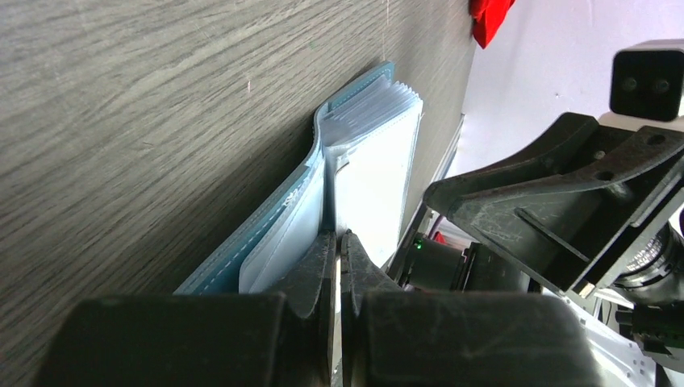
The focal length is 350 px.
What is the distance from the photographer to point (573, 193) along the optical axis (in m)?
0.18

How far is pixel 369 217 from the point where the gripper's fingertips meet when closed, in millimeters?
23

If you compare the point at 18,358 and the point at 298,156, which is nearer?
the point at 18,358

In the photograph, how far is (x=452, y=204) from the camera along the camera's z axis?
0.635ft

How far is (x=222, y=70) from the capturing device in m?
0.09

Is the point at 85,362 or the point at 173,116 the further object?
the point at 173,116

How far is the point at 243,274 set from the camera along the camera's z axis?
9.9 centimetres

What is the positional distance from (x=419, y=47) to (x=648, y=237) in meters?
0.17

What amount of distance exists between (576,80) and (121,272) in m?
0.60

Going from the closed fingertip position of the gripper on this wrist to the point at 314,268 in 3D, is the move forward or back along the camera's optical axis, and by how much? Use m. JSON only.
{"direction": "back", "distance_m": 0.051}

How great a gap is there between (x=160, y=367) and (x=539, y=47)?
23.41 inches

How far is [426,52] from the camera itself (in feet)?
0.84

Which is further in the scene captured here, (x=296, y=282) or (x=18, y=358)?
(x=296, y=282)

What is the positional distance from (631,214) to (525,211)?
52mm

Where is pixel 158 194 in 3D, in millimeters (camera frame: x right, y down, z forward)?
(-42, 0, 80)

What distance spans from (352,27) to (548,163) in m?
0.15

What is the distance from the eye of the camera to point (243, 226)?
0.329 ft

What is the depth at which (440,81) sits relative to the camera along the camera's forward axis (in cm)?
33.7

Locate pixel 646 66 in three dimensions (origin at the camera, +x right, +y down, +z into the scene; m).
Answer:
(0.181, -0.077, 0.205)

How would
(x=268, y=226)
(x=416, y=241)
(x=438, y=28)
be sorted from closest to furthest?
(x=268, y=226)
(x=438, y=28)
(x=416, y=241)

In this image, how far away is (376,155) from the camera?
146 mm

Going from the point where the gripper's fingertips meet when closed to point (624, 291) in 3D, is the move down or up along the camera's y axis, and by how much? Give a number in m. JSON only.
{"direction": "down", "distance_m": 0.048}

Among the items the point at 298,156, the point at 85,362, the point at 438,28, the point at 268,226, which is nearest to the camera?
the point at 85,362

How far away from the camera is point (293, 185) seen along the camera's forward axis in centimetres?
11.0

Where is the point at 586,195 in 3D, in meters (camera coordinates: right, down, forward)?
(0.128, 0.000, 0.181)

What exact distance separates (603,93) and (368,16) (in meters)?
0.50

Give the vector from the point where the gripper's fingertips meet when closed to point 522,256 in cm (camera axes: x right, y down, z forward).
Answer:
(10.0, 1.5, 3.9)
